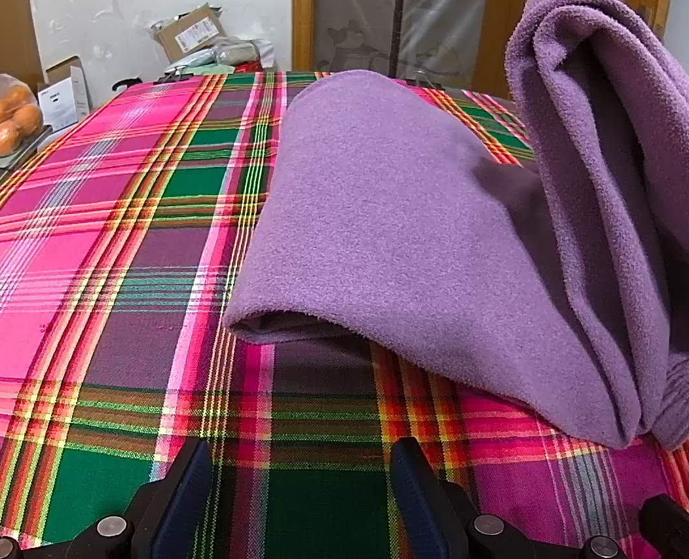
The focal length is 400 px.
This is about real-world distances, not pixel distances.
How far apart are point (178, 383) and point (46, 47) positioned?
166.2cm

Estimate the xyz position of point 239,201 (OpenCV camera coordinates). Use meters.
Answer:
(-0.060, -0.047, 0.229)

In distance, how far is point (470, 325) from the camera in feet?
0.40

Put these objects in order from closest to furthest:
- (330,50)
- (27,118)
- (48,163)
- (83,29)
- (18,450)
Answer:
(18,450) < (48,163) < (27,118) < (83,29) < (330,50)

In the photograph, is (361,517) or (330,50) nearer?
(361,517)

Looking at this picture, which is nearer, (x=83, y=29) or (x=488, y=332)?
(x=488, y=332)

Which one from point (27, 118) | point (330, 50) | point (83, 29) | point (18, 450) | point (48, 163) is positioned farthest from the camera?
point (330, 50)

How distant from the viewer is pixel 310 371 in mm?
146

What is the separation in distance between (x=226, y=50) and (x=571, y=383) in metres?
1.27

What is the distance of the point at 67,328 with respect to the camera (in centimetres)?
15.0

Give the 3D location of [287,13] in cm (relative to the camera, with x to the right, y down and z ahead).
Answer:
(-16.9, -95.4, 119.6)

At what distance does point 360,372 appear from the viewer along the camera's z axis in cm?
14.8

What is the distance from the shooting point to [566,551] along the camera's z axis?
0.06m

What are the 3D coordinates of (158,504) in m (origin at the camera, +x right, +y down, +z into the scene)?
(-0.040, 0.048, 0.071)

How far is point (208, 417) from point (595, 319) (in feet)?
0.46

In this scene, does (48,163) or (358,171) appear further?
(48,163)

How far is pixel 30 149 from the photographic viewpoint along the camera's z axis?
0.66 metres

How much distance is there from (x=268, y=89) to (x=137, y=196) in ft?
0.83

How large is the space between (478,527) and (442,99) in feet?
1.53

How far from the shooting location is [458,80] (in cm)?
171.9

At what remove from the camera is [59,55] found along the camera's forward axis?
3.502 ft

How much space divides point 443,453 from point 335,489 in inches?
1.56

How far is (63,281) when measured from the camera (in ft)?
0.56
